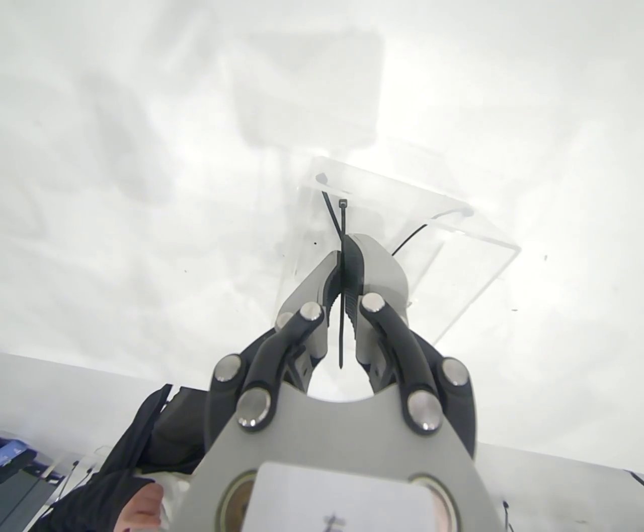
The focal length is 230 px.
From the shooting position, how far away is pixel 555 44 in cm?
8.9

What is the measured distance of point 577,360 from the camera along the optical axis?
0.637ft

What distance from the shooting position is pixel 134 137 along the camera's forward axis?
0.116m

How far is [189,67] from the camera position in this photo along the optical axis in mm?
100

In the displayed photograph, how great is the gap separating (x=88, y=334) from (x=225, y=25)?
0.949 feet

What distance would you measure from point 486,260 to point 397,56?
0.406ft

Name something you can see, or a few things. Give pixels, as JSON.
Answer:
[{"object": "black zip tie", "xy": [341, 333]}, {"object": "clear acrylic stand", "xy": [453, 283]}]

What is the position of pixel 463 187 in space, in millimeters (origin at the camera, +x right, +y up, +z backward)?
(66, 33, -121)

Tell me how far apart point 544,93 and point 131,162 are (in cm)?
20.6

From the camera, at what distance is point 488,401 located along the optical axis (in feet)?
0.782

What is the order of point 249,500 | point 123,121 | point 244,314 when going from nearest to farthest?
point 249,500
point 123,121
point 244,314

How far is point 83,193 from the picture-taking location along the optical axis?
0.441ft

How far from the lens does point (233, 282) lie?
16.7 centimetres

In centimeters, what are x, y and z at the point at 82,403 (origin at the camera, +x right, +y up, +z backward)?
(-223.5, -133.3, -191.7)

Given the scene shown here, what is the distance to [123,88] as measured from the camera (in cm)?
10.5

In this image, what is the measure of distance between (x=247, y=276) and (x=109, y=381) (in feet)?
8.130

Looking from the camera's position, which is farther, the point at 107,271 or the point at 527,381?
the point at 527,381

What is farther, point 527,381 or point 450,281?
point 527,381
